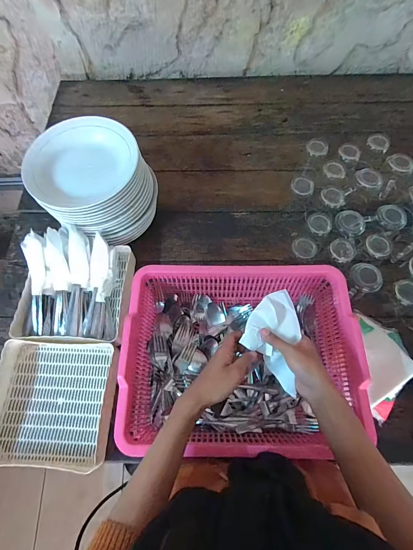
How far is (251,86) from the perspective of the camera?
38.11 inches

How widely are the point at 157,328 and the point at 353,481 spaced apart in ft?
1.253

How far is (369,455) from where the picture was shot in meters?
0.353

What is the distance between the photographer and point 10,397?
56.0 cm

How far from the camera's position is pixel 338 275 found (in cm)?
53.2

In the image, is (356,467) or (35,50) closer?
(356,467)

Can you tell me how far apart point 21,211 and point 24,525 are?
111.5 centimetres

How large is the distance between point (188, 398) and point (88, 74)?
1.100m

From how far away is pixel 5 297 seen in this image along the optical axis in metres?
0.673

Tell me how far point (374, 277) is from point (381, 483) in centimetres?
35.6

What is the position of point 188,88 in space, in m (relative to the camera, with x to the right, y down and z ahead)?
(-0.058, -0.612, 0.961)

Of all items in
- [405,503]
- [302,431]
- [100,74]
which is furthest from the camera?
[100,74]

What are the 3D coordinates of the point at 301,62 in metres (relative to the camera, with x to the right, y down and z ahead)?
(0.311, -0.697, 0.957)

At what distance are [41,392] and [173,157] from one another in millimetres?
653

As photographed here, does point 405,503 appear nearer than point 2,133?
Yes

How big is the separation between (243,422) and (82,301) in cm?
39.9

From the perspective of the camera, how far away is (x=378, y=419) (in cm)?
53.1

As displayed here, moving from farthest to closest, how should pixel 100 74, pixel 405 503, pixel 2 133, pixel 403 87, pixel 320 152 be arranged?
pixel 2 133
pixel 100 74
pixel 403 87
pixel 320 152
pixel 405 503

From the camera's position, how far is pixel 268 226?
0.724m

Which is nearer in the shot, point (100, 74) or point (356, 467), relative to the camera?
point (356, 467)

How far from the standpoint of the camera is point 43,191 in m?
0.567

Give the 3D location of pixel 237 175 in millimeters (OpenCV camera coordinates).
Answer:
(84, -269, 792)

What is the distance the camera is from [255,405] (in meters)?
0.539
